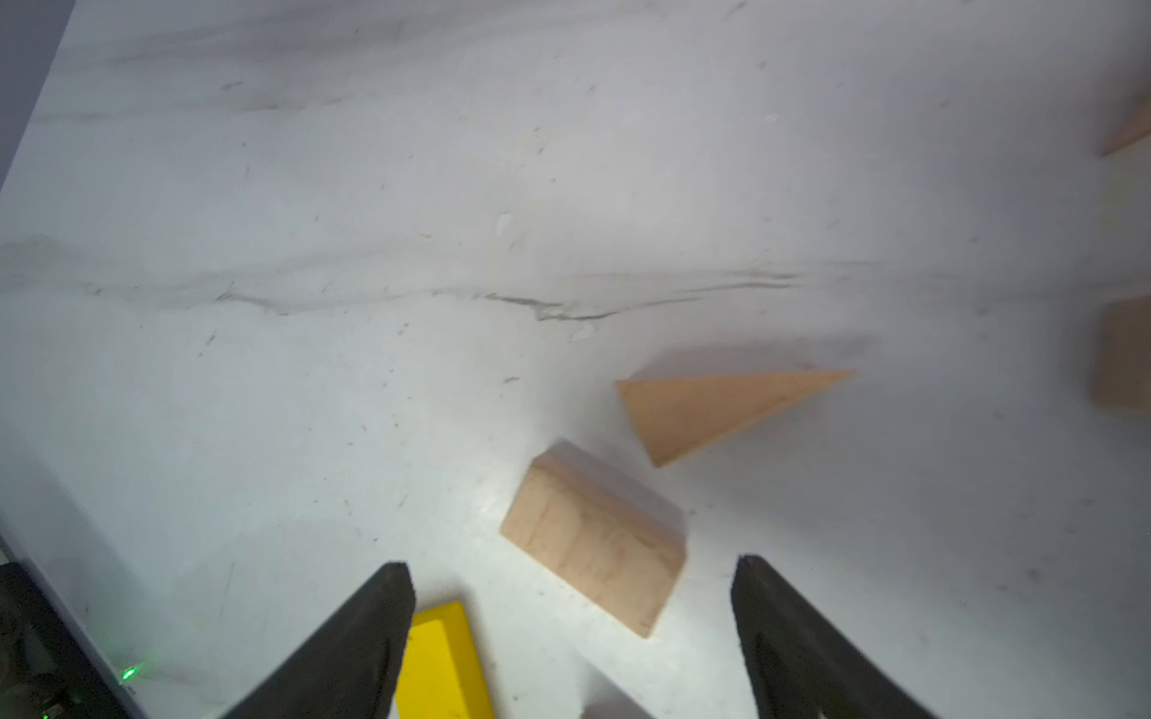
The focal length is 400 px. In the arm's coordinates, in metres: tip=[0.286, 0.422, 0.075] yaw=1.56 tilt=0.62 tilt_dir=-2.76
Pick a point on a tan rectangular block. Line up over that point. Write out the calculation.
Tan rectangular block: at (591, 538)
Spot straight below the gripper: (605, 527)
Offset right in the image ≈ -0.005 m
Offset up in the image ≈ -0.004 m
Image right, in the arm's axes = (cos(yaw), sin(yaw)) = (cos(1.56), sin(1.56)) = (0.011, 1.000)
Image up, in the arm's axes = (-sin(yaw), cos(yaw)) = (-1.000, 0.011)
Move = offset right × image right + offset up × image up = -0.005 × (0.011, 1.000) + (-0.004) × (-1.000, 0.011) = (0.004, -0.005) m
Target = tip + move = (0.286, 0.422) + (0.004, -0.005) = (0.290, 0.417) m
Distance to move = √(0.004² + (-0.005)²) = 0.006 m
Lined up before moving (within 0.02 m)? 0.006 < 0.02, so yes
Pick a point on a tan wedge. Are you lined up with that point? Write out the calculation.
Tan wedge: at (715, 407)
Spot straight below the gripper: (605, 527)
Offset right in the image ≈ 0.035 m
Offset up in the image ≈ 0.038 m
Image right, in the arm's axes = (cos(yaw), sin(yaw)) = (cos(1.56), sin(1.56)) = (0.011, 1.000)
Image up, in the arm's axes = (-sin(yaw), cos(yaw)) = (-1.000, 0.011)
Move = offset right × image right + offset up × image up = 0.035 × (0.011, 1.000) + 0.038 × (-1.000, 0.011) = (-0.038, 0.035) m
Target = tip + move = (0.286, 0.422) + (-0.038, 0.035) = (0.248, 0.457) m
Distance to move = √((-0.038)² + 0.035²) = 0.052 m
Lined up (within 0.02 m)? 0.052 ≥ 0.02, so no
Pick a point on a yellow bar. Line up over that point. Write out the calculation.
Yellow bar: at (442, 667)
Spot straight below the gripper: (605, 527)
Offset right in the image ≈ -0.062 m
Offset up in the image ≈ -0.053 m
Image right, in the arm's axes = (cos(yaw), sin(yaw)) = (cos(1.56), sin(1.56)) = (0.011, 1.000)
Image up, in the arm's axes = (-sin(yaw), cos(yaw)) = (-1.000, 0.011)
Move = offset right × image right + offset up × image up = -0.062 × (0.011, 1.000) + (-0.053) × (-1.000, 0.011) = (0.052, -0.063) m
Target = tip + move = (0.286, 0.422) + (0.052, -0.063) = (0.338, 0.359) m
Distance to move = √(0.052² + (-0.063)²) = 0.082 m
Lined up before moving (within 0.02 m)? 0.082 ≥ 0.02, so no
